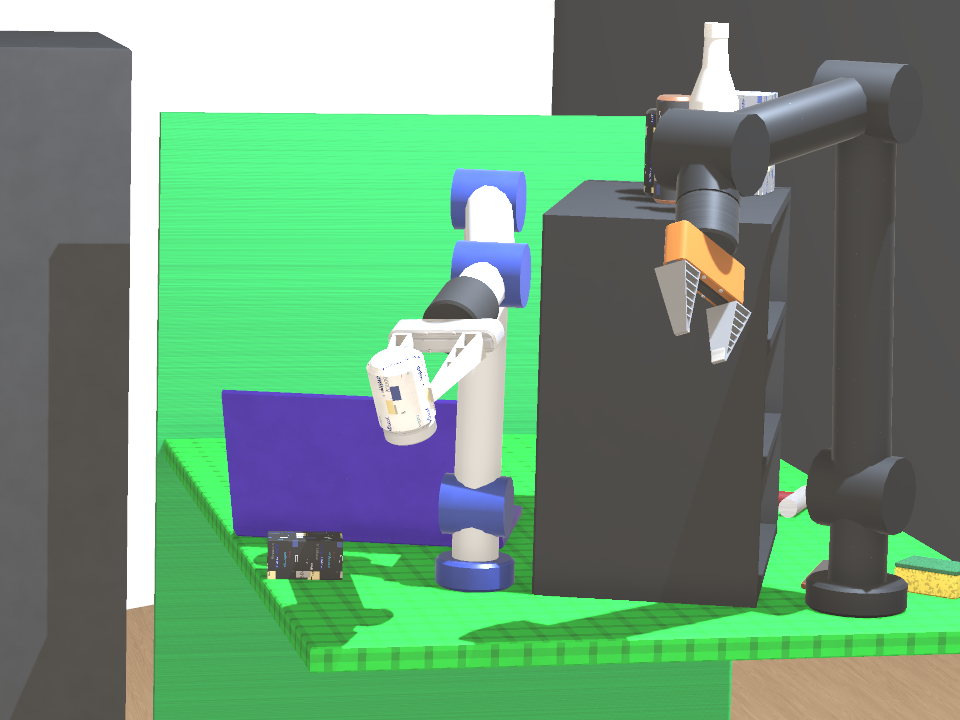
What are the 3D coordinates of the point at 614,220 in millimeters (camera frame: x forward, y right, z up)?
(3870, 161, 167)

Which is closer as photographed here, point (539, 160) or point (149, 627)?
point (539, 160)

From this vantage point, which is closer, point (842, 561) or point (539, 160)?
point (842, 561)

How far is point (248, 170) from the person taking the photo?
4.91 metres

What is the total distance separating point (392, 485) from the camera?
4176 mm

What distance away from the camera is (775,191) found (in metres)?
4.24

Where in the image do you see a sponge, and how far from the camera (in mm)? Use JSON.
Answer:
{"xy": [930, 576], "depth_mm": 3999}

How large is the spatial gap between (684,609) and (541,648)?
0.825ft

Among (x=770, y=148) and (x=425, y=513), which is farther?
(x=425, y=513)

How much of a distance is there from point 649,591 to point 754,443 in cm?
22.4

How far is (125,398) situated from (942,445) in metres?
3.10

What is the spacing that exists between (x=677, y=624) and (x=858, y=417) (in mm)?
329

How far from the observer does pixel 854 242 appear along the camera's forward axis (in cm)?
381.6

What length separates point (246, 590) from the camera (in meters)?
5.01

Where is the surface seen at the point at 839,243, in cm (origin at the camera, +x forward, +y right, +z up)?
(383.1, 42.5, 13.8)

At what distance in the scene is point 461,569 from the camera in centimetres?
395.2

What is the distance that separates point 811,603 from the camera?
390.7 centimetres

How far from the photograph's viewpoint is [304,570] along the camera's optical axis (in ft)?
13.13

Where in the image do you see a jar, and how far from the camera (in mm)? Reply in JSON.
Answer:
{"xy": [402, 395], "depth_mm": 3481}
